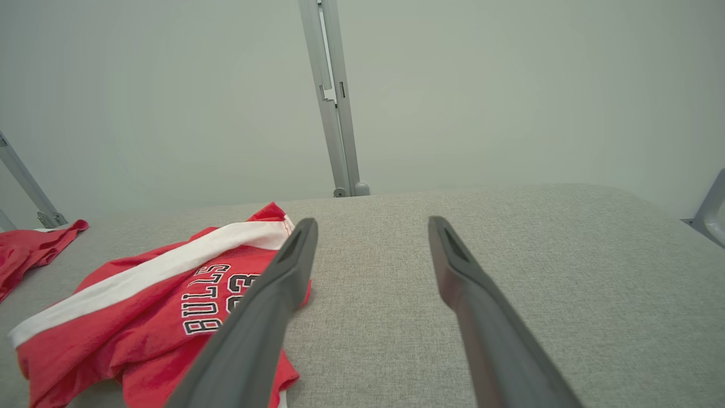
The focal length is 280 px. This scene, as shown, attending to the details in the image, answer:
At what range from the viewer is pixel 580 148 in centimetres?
66.5

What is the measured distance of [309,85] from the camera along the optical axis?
0.64 metres

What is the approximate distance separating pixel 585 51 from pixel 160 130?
1.02 metres

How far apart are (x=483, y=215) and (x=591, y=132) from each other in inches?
19.97

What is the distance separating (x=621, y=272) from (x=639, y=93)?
58.5 cm

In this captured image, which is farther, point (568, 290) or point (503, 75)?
point (503, 75)

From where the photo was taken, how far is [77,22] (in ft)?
1.96

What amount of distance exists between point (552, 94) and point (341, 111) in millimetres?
480

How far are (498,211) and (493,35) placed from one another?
1.371 feet

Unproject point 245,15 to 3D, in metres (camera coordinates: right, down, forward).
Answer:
(-0.245, -0.396, 0.576)

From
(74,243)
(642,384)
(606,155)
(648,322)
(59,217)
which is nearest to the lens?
(642,384)

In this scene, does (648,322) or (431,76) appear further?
(431,76)

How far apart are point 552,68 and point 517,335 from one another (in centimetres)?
71.9

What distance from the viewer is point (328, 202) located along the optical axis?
44.7 cm

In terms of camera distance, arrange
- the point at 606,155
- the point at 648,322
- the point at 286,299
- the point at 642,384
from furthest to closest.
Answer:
the point at 606,155, the point at 648,322, the point at 642,384, the point at 286,299

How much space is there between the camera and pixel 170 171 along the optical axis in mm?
785

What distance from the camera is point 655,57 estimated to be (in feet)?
1.81

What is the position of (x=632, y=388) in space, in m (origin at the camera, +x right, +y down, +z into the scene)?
(0.181, 0.123, 0.176)

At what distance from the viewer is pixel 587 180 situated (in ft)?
2.30

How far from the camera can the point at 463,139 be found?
684 millimetres

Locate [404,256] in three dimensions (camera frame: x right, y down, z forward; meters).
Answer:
(0.046, 0.058, 0.305)

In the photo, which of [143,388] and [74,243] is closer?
[143,388]

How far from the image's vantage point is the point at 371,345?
223 millimetres
